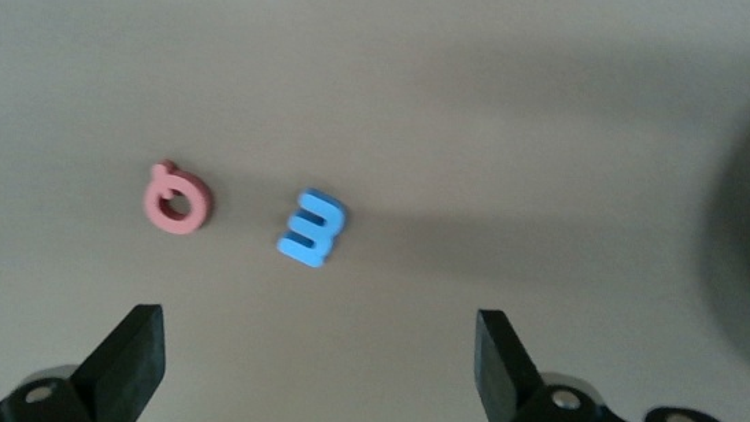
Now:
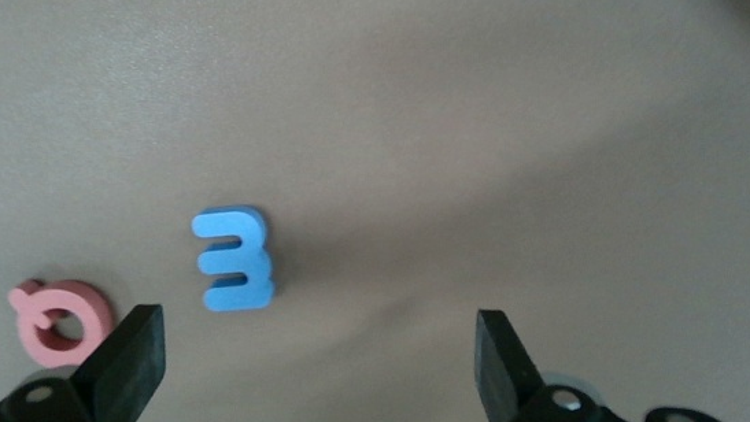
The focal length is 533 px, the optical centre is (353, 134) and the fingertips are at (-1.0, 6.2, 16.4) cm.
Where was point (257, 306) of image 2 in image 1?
[311, 265]
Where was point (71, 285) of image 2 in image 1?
[196, 181]
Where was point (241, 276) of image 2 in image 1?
[311, 242]
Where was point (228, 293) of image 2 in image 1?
[297, 248]
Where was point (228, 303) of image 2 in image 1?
[294, 253]
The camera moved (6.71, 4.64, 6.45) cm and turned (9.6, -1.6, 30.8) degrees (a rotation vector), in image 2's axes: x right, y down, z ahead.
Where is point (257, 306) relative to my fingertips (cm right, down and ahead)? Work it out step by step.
In image 1: (311, 265)
Lens distortion: small
Without the rotation = (311, 265) rotated by (-9.6, 1.6, -30.8) degrees = (425, 360)
Disparity in x = 425 − 257 = 168 px
Pixels from centre = 425 − 353 = 72 px
Depth = (focal length × move right − pixels from centre × move ahead) ÷ disparity = (533 × 6.71 − 72 × 6.45) ÷ 168 = (3576.43 − 464.4) ÷ 168 = 3112.03 ÷ 168 = 18.5 cm
Right of the camera = (x − centre x) × depth ÷ focal length = (257 − 353) × 18.5 ÷ 533 = -3.3 cm
Down from the camera = (y − centre y) × depth ÷ focal length = (306 − 134) × 18.5 ÷ 533 = 6.0 cm
From the fingertips = (right, down, depth) − fingertips = (-3.3, 6.0, 18.5) − (-1.0, 6.2, 16.4) = (-2.3, -0.2, 2.1) cm
If I closed now, would that point be between the fingertips? no
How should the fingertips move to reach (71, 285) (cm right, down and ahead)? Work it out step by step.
In image 1: (196, 181)
Lens distortion: small
Without the rotation = (196, 181) rotated by (-9.6, 1.6, -30.8) degrees = (277, 342)
Disparity in x = 277 − 71 = 206 px
Pixels from centre = 277 − 353 = -76 px
Depth = (focal length × move right − pixels from centre × move ahead) ÷ disparity = (533 × 6.71 − (-76) × 6.45) ÷ 206 = (3576.43 − (-490.2)) ÷ 206 = 4066.63 ÷ 206 = 19.7 cm
Right of the camera ≈ -10.5 cm
Down from the camera ≈ 5.7 cm
From the fingertips = (right, down, depth) − fingertips = (-10.5, 5.7, 19.7) − (-1.0, 6.2, 16.4) = (-9.5, -0.5, 3.3) cm
If I closed now, would that point be between the fingertips? no
